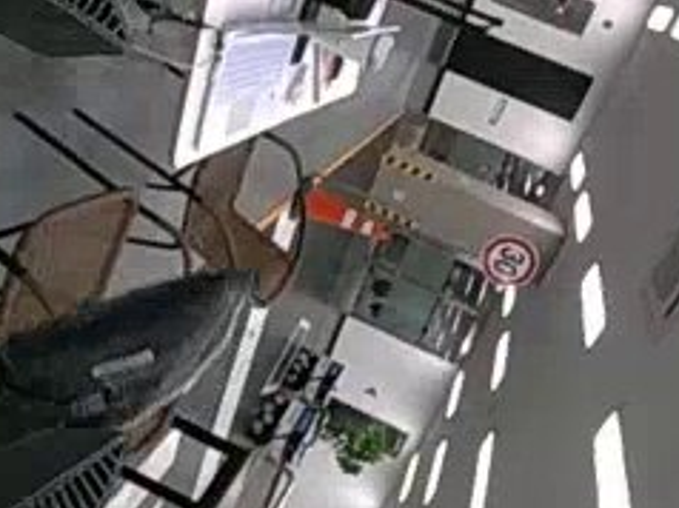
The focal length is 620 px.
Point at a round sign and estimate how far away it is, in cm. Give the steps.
Position in the image: (512, 252)
Endpoints: (483, 259), (537, 259)
Apparent size = 537 - 483 = 54 px
Real size ≈ 45.0 cm
Distance = focal length × real size / apparent size = 620 × 45.0 / 54 = 516.7 cm
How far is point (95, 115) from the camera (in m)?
2.07
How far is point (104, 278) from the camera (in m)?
1.67
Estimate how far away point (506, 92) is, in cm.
919.0
